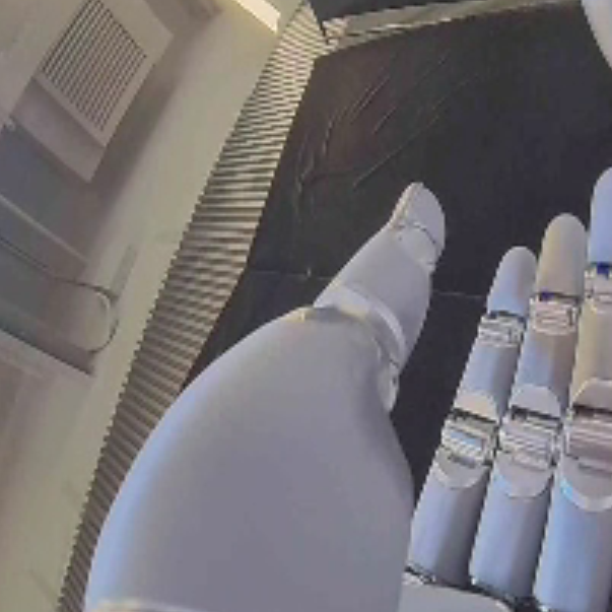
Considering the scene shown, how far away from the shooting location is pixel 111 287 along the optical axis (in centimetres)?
204.7

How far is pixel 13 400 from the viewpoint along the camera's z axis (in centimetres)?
190.6

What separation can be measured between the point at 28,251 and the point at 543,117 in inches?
89.54

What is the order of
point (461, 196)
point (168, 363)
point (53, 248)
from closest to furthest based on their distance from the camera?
point (461, 196)
point (168, 363)
point (53, 248)

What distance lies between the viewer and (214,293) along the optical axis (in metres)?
1.509

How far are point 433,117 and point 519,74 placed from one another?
243 mm

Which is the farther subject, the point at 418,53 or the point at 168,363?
the point at 168,363

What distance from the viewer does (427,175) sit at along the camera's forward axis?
0.976 meters

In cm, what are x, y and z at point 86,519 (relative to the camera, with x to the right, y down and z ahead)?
(-99.8, 72.4, 163.7)

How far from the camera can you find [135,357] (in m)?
1.773

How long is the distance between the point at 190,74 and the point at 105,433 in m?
1.561

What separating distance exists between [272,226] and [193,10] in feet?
5.287

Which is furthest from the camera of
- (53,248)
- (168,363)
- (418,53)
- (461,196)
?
(53,248)

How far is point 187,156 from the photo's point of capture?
211.2 cm

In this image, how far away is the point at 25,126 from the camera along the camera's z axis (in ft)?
5.950

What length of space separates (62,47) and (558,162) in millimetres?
2220

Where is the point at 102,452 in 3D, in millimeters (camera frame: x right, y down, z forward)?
(-930, 501, 1726)

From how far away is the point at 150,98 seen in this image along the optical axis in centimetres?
213.5

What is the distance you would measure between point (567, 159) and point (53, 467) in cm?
235.3

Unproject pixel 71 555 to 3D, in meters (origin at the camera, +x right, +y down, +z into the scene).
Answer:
(-1.095, 0.864, 1.614)

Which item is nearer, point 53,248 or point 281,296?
point 281,296

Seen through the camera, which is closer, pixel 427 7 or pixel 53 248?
pixel 427 7

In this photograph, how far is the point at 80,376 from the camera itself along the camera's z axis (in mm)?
2004
